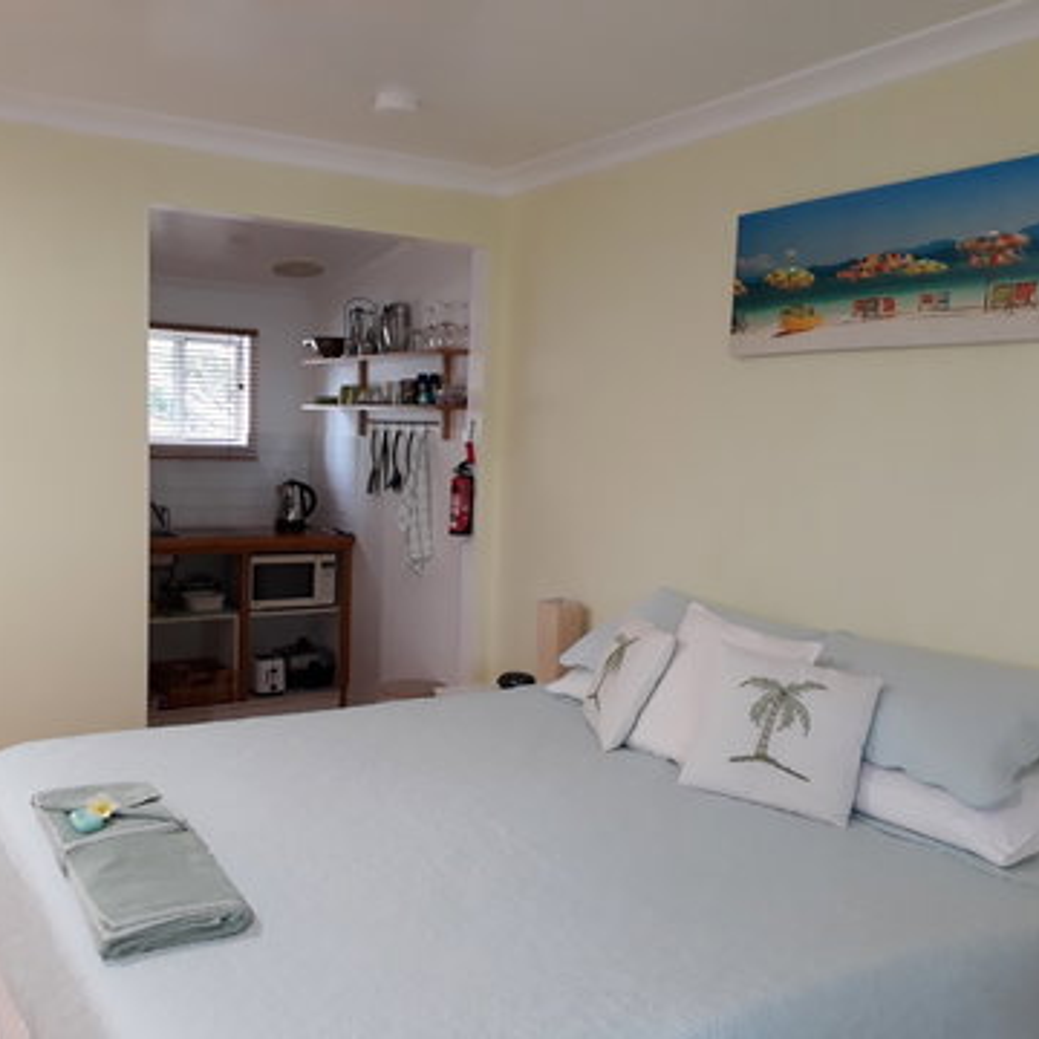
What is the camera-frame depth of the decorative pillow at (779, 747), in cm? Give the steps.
Edges: (695, 716), (862, 760)
True size parallel to the image plane: about 38.3 cm
Apparent size = sqrt((862 - 695)^2 + (760 - 716)^2) = 173 px
Focal length: about 1080 px
Distance = focal length * true size / apparent size = 1080 * 38.3 / 173 = 239.1 cm
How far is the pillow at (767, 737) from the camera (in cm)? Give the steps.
Edges: (697, 715), (862, 759)
True size parallel to the image plane: about 38.0 cm
Apparent size = sqrt((862 - 697)^2 + (759 - 715)^2) = 171 px
Distance = focal length * true size / apparent size = 1080 * 38.0 / 171 = 240.0 cm
